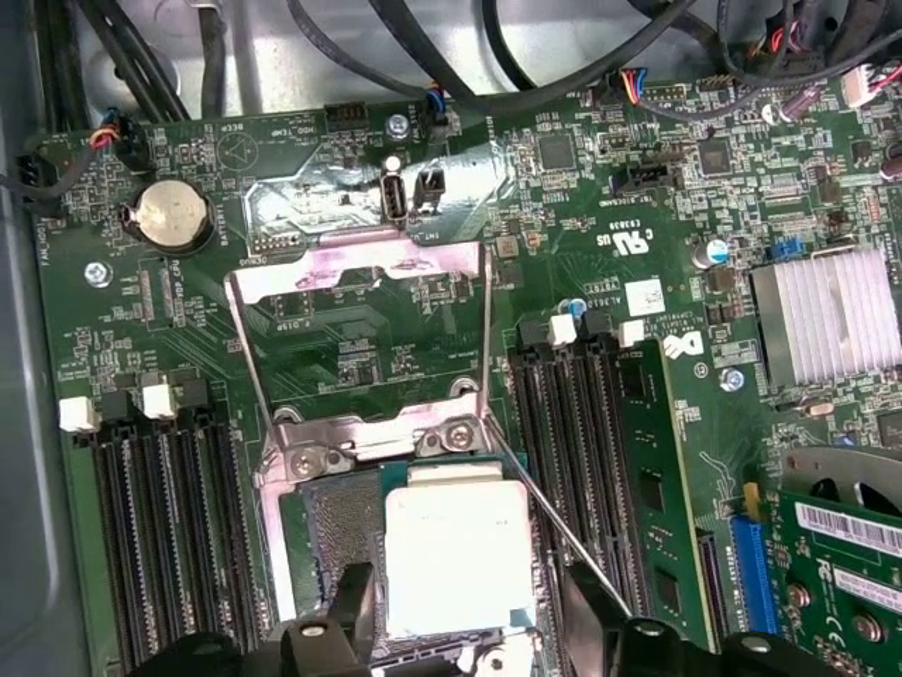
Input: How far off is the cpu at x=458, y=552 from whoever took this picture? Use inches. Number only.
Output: 6.5
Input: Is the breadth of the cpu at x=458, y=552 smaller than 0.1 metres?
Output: Yes.
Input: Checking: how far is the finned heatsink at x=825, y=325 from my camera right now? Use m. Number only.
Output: 0.187
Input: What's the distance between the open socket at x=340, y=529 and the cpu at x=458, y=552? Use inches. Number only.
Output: 1.4
